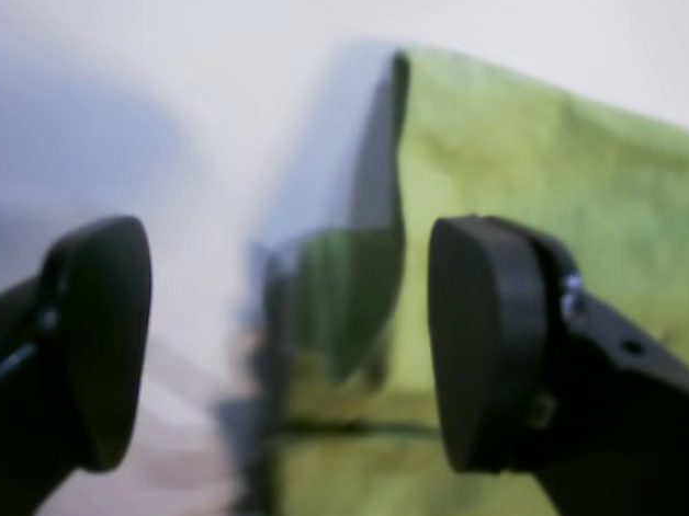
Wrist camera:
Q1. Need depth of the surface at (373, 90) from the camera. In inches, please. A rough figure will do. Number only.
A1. 6

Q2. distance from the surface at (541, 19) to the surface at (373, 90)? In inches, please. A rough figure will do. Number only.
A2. 2

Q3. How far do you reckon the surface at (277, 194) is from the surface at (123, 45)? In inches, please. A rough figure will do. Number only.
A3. 2

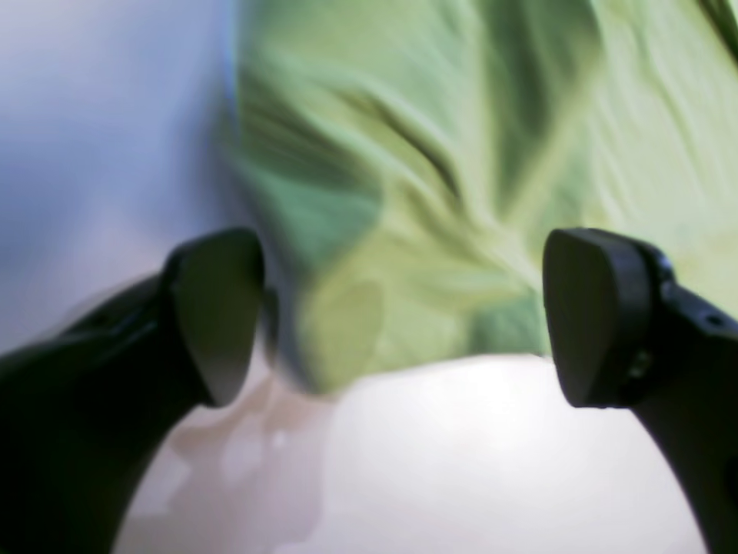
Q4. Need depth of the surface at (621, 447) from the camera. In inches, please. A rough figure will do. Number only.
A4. 9

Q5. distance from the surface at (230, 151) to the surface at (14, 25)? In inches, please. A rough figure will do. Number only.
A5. 3

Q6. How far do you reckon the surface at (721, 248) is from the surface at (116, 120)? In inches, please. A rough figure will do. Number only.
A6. 14

